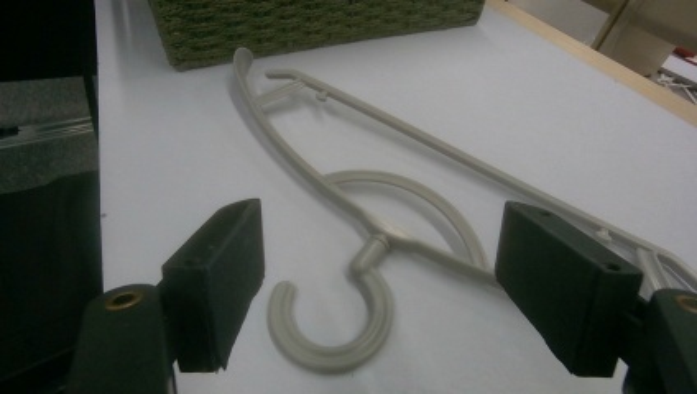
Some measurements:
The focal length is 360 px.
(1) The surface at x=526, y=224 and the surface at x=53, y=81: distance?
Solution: The surface at x=526, y=224 and the surface at x=53, y=81 are 73.7 inches apart.
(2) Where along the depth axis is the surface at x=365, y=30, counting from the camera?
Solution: In this image, the depth of the surface at x=365, y=30 is roughly 15.7 inches.
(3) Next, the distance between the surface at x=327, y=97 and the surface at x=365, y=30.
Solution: In the real scene, the surface at x=327, y=97 and the surface at x=365, y=30 are separated by 5.1 inches, point to point.
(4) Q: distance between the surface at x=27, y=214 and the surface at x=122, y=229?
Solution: Measured in 3D, the distance from the surface at x=27, y=214 to the surface at x=122, y=229 is 6.4 inches.
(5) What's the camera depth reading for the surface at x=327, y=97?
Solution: The surface at x=327, y=97 lies at roughly 12.8 inches from the camera.
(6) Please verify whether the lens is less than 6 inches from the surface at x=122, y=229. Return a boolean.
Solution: False
